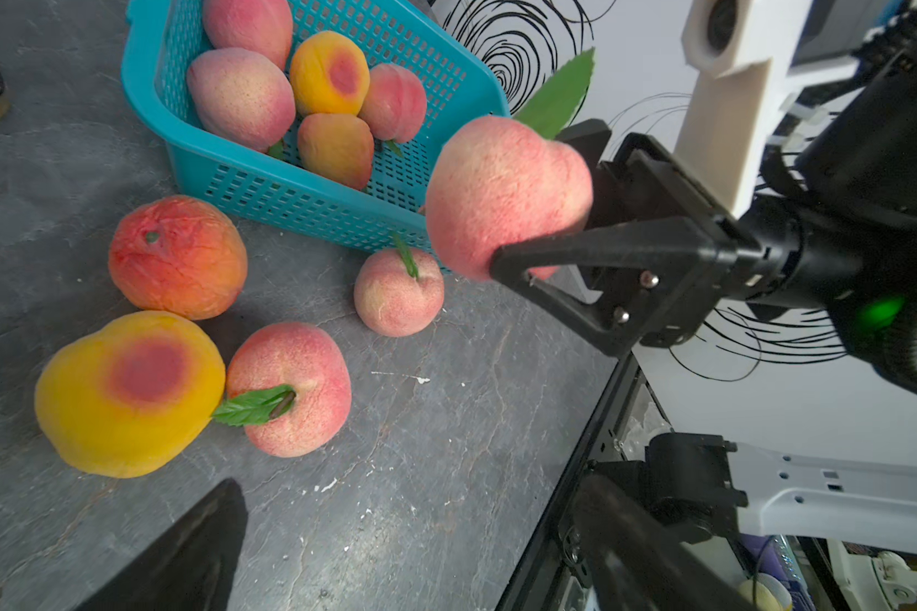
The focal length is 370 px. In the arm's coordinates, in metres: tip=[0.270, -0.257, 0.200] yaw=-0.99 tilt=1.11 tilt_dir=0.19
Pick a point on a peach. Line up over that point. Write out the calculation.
Peach: at (176, 250)
Going straight down, the gripper lands at: (217, 498)
Offset right in the picture ≈ -0.063 m
Offset up in the picture ≈ 0.112 m
Picture right, in the arm's axes = (cos(yaw), sin(yaw)) = (cos(-0.99), sin(-0.99)) = (0.549, -0.836)
Picture up, in the arm's axes = (-sin(yaw), cos(yaw)) = (0.836, 0.549)
Move = offset right × picture right + offset up × picture up = -0.063 × (0.549, -0.836) + 0.112 × (0.836, 0.549) = (0.059, 0.114) m
Target = tip + move = (0.270, -0.257) + (0.059, 0.114) = (0.329, -0.143) m
Length of the move = √(0.059² + 0.114²) = 0.128 m
Lined up before moving (within 0.02 m)? 0.128 ≥ 0.02, so no
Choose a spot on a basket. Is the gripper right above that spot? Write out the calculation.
Basket: at (342, 0)
Going straight down, the gripper lands at: (217, 498)
Offset right in the picture ≈ -0.001 m
Offset up in the picture ≈ 0.405 m
Picture right, in the arm's axes = (cos(yaw), sin(yaw)) = (cos(-0.99), sin(-0.99)) = (0.549, -0.836)
Picture up, in the arm's axes = (-sin(yaw), cos(yaw)) = (0.836, 0.549)
Move = offset right × picture right + offset up × picture up = -0.001 × (0.549, -0.836) + 0.405 × (0.836, 0.549) = (0.338, 0.223) m
Target = tip + move = (0.270, -0.257) + (0.338, 0.223) = (0.608, -0.034) m
Length of the move = √(0.338² + 0.223²) = 0.405 m
Lined up (within 0.02 m)? 0.405 ≥ 0.02, so no
